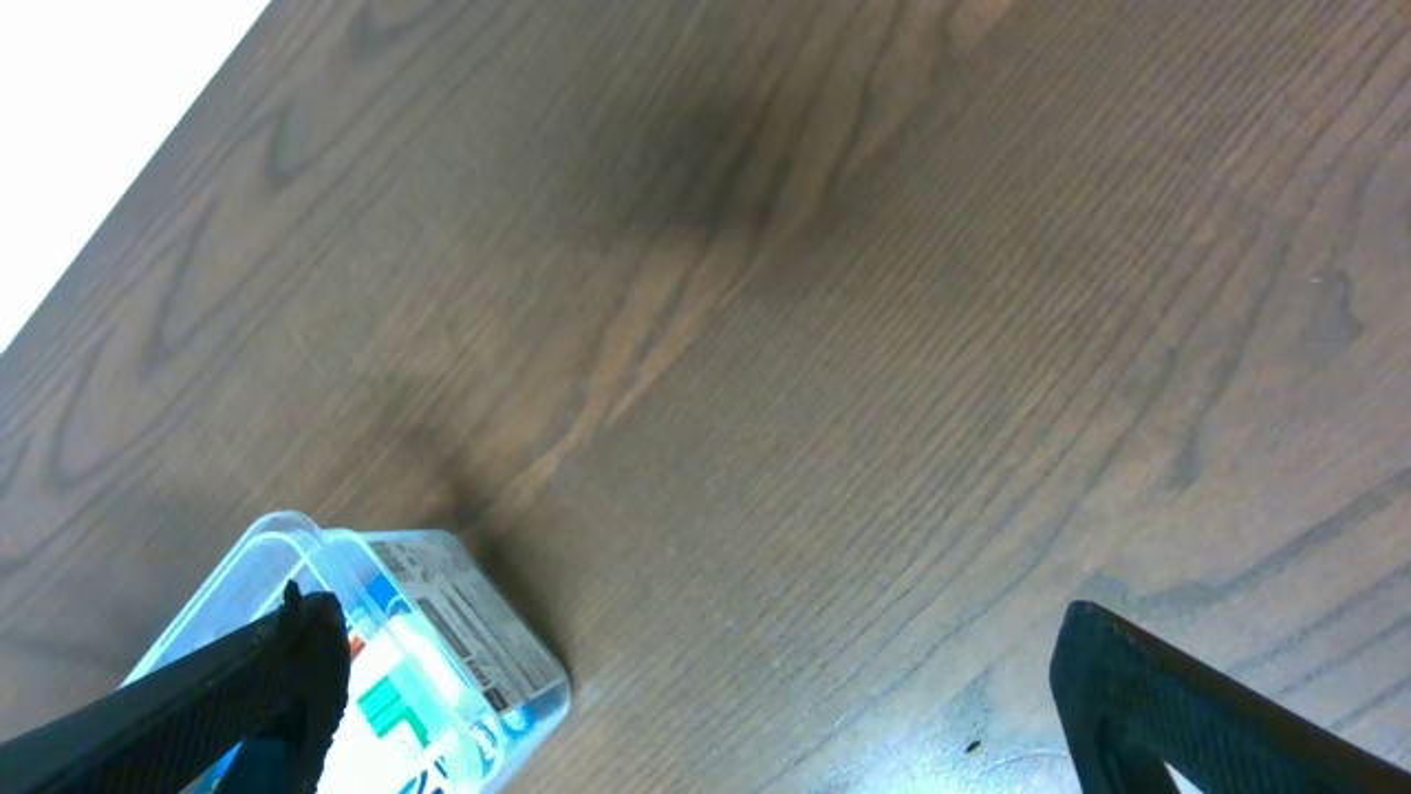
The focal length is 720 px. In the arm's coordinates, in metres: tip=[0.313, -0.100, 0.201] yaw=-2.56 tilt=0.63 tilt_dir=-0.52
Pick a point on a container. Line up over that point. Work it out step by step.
Container: at (457, 684)
Spot straight below the gripper: (861, 541)
Gap right in the picture ≈ -0.146 m
Gap up in the picture ≈ -0.055 m
Picture right, in the arm's axes = (cos(yaw), sin(yaw)) = (cos(-2.56), sin(-2.56)) = (-0.836, -0.549)
Picture up, in the arm's axes = (-sin(yaw), cos(yaw)) = (0.549, -0.836)
Move = gap right × picture right + gap up × picture up = -0.146 × (-0.836, -0.549) + (-0.055) × (0.549, -0.836) = (0.092, 0.126) m
New position = tip + move = (0.313, -0.100) + (0.092, 0.126) = (0.405, 0.026) m
Length of the move = √(0.092² + 0.126²) = 0.156 m
Lined up before the move (within 0.02 m)? 0.156 ≥ 0.02, so no
